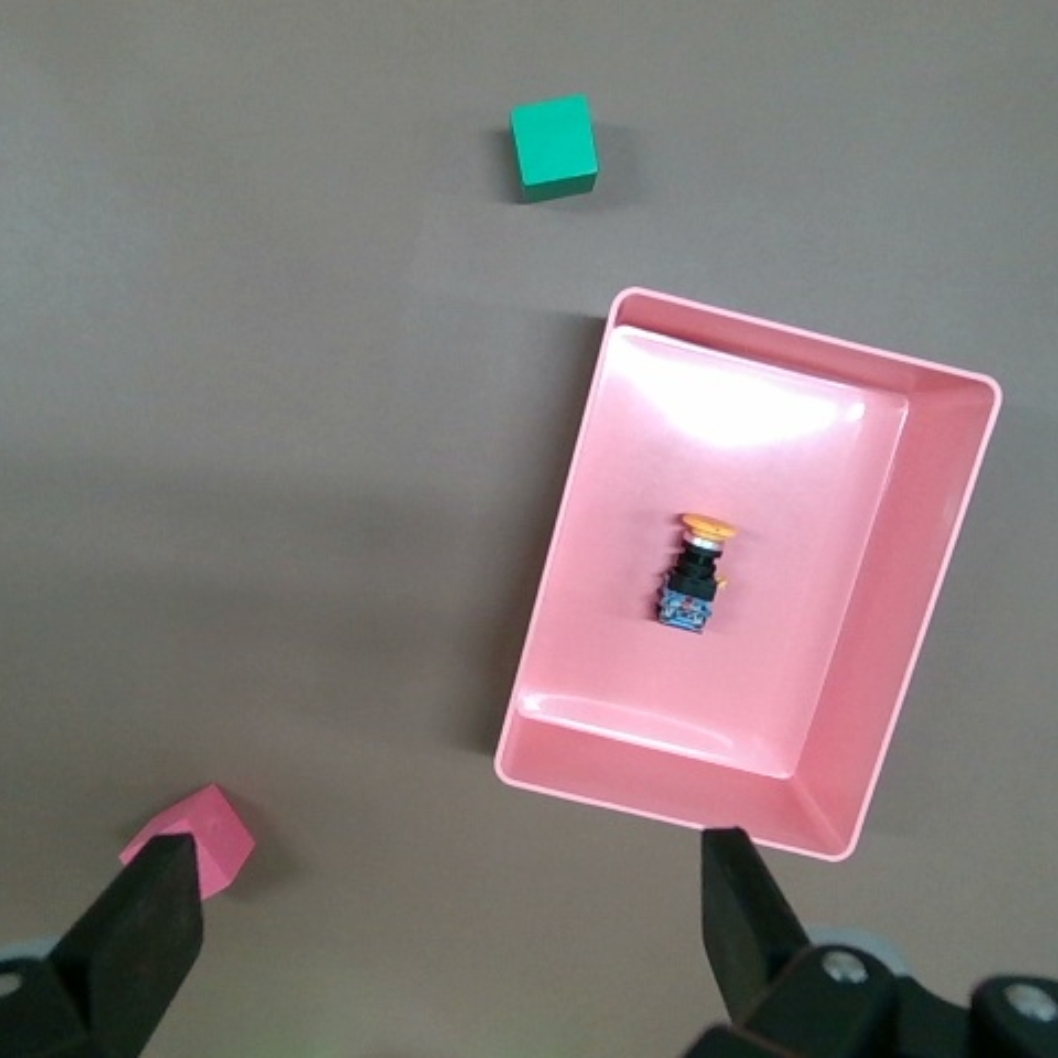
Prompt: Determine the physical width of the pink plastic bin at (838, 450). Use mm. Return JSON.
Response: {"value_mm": 251}

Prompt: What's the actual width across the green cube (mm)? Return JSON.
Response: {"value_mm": 48}

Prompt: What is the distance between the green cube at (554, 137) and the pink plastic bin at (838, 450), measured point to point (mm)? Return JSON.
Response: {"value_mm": 290}

